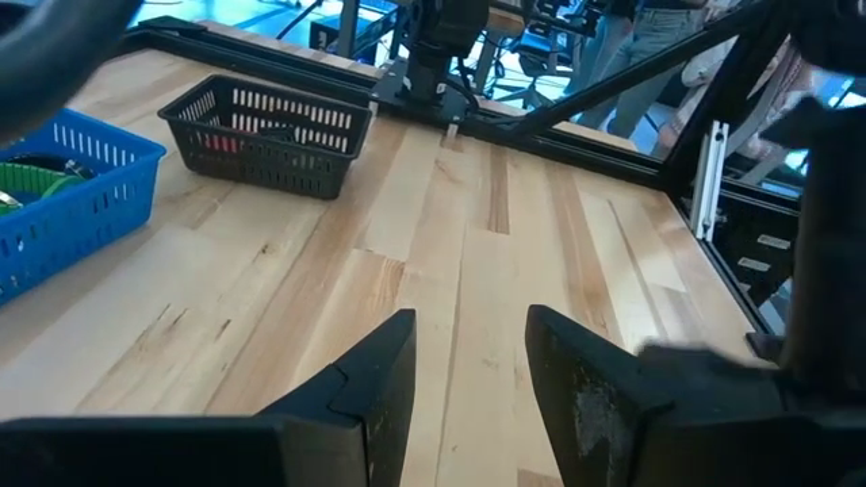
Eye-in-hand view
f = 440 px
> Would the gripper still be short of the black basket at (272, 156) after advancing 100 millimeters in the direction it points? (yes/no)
Yes.
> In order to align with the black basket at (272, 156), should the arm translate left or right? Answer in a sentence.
I'm going with left.
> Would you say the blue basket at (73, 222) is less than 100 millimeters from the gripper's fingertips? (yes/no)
No.
